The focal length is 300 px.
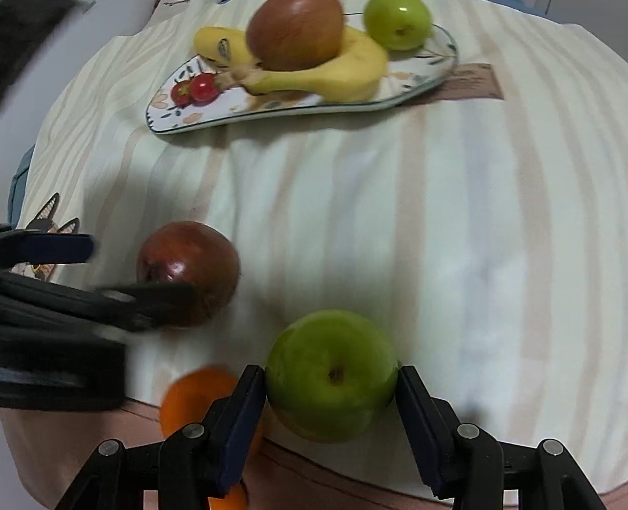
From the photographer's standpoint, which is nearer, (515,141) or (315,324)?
(315,324)

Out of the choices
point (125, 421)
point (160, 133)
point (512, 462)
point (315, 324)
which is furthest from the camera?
point (160, 133)

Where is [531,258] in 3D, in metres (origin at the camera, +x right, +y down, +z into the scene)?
(0.110, -0.002, 0.126)

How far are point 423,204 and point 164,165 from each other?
0.606 ft

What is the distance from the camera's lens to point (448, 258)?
14.2 cm

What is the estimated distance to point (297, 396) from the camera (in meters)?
0.092

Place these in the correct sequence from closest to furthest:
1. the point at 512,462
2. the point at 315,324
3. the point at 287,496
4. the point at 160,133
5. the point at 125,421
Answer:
1. the point at 512,462
2. the point at 315,324
3. the point at 287,496
4. the point at 125,421
5. the point at 160,133

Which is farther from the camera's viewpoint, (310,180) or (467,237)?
(310,180)

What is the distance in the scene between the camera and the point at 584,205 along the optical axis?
12.1 centimetres

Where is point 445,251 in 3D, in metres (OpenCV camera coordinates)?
(0.066, -0.003, 0.144)

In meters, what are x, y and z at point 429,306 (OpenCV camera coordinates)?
(0.056, 0.024, 0.139)

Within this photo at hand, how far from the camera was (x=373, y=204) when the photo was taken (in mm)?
168

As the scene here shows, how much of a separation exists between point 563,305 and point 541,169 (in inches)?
3.10

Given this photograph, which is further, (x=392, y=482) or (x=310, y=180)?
(x=310, y=180)

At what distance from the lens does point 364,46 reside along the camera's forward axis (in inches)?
6.71

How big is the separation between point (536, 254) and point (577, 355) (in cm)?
6.0

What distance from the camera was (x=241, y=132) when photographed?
0.211m

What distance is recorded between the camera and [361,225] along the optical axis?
0.167 m

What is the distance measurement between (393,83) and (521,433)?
22.9 cm

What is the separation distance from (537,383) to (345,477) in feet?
0.371

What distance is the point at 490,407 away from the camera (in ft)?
0.395

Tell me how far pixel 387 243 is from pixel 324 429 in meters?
0.100

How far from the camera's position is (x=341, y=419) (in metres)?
0.089
